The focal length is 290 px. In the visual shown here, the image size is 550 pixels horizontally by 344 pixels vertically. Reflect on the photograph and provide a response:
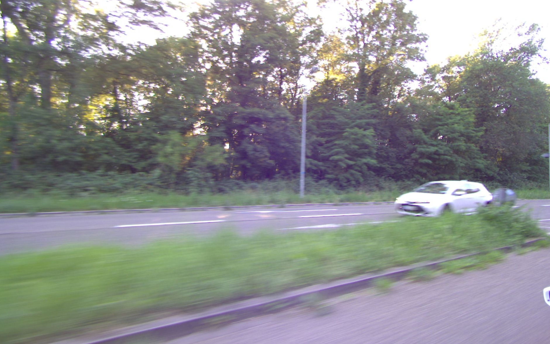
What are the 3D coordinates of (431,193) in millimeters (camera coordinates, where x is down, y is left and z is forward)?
(810, -6135, 11230)

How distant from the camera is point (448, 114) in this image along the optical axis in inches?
1164

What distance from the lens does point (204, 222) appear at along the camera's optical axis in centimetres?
882

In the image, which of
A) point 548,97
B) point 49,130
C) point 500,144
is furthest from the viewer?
point 500,144

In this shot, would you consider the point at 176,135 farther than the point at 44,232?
Yes

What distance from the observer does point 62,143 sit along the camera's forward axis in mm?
15302

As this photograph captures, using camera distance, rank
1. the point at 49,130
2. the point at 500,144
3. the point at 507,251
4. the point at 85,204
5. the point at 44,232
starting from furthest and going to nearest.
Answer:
the point at 500,144
the point at 49,130
the point at 85,204
the point at 44,232
the point at 507,251

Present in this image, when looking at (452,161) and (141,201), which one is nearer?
(141,201)

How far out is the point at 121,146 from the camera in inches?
777

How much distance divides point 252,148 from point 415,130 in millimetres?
16074

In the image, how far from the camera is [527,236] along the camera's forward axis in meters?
6.90

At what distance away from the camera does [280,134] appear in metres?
24.7

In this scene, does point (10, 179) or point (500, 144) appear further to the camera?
point (500, 144)

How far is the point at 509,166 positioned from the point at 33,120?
159 ft

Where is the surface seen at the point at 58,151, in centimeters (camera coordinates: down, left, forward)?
(-111, 1222, 1641)

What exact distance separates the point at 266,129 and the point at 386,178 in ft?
40.8

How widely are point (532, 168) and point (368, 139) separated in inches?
1326

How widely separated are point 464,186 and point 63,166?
20607 mm

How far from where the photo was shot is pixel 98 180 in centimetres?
1576

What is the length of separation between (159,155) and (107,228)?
34.3ft

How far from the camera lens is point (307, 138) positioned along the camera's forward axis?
24.6 m

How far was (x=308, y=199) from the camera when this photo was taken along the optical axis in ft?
52.0

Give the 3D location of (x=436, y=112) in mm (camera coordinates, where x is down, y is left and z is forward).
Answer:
(-5995, -16958, 30126)
